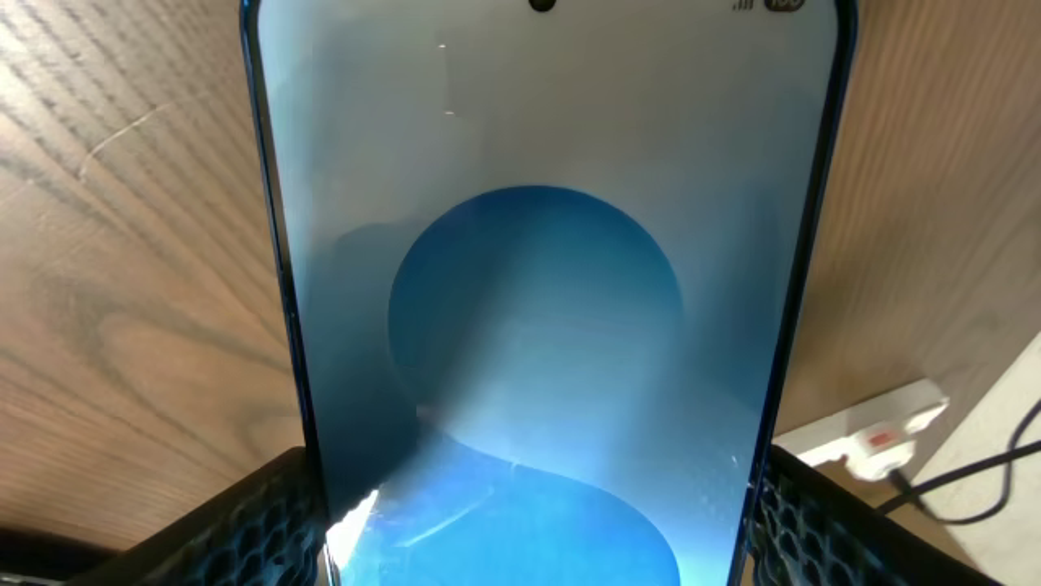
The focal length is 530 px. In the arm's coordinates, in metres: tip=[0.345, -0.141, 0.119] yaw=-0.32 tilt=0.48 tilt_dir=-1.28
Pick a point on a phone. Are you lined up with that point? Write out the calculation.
Phone: pixel (547, 160)
Going straight down, the gripper lands at: (519, 480)
Gap right in the image ≈ 0.010 m
Gap up in the image ≈ 0.053 m
Image right, in the arm's axes = (cos(yaw), sin(yaw)) = (cos(-0.32), sin(-0.32)) = (0.949, -0.315)
Image up, in the arm's axes = (-sin(yaw), cos(yaw)) = (0.315, 0.949)
Move = gap right * image right + gap up * image up = 0.010 * (0.949, -0.315) + 0.053 * (0.315, 0.949) = (0.026, 0.047) m
New position = tip + move = (0.345, -0.141) + (0.026, 0.047) = (0.371, -0.094) m
Distance to move = sqrt(0.026^2 + 0.047^2) = 0.054 m
Lined up (within 0.02 m)? 0.054 >= 0.02, so no
